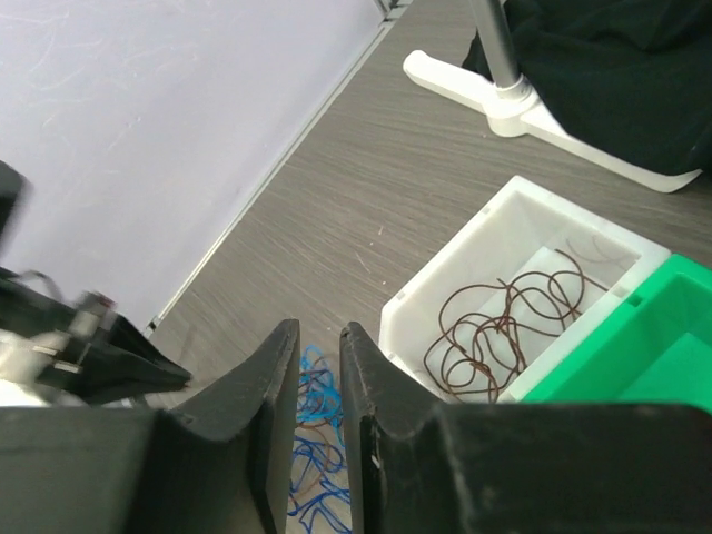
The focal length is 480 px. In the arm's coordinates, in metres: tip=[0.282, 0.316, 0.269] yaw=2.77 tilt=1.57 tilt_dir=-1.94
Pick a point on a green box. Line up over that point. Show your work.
Green box: pixel (698, 345)
Spot straight below the gripper: (533, 504)
Offset right in the picture ≈ 0.125 m
Offset up in the picture ≈ 0.073 m
Picture right, in the arm's axes = (cos(yaw), sin(yaw)) = (cos(2.77), sin(2.77)) = (-0.932, 0.363)
Picture up, in the arm's axes = (-sin(yaw), cos(yaw)) = (-0.363, -0.932)
Move = offset right × picture right + offset up × picture up = 0.125 × (-0.932, 0.363) + 0.073 × (-0.363, -0.932) = (-0.143, -0.023) m
Target = tip + move = (0.282, 0.316) + (-0.143, -0.023) = (0.139, 0.293) m
Length of the move = √((-0.143)² + (-0.023)²) = 0.145 m
Already lined up (within 0.02 m)? 0.145 ≥ 0.02, so no
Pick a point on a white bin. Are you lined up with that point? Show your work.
White bin: pixel (527, 225)
Spot straight below the gripper: (533, 504)
Offset right in the picture ≈ 0.058 m
Offset up in the picture ≈ 0.182 m
Picture right, in the arm's axes = (cos(yaw), sin(yaw)) = (cos(2.77), sin(2.77)) = (-0.932, 0.363)
Picture up, in the arm's axes = (-sin(yaw), cos(yaw)) = (-0.363, -0.932)
Move = offset right × picture right + offset up × picture up = 0.058 × (-0.932, 0.363) + 0.182 × (-0.363, -0.932) = (-0.120, -0.149) m
Target = tip + move = (0.282, 0.316) + (-0.120, -0.149) = (0.162, 0.167) m
Length of the move = √((-0.120)² + (-0.149)²) = 0.191 m
Lined up (within 0.02 m)? 0.191 ≥ 0.02, so no
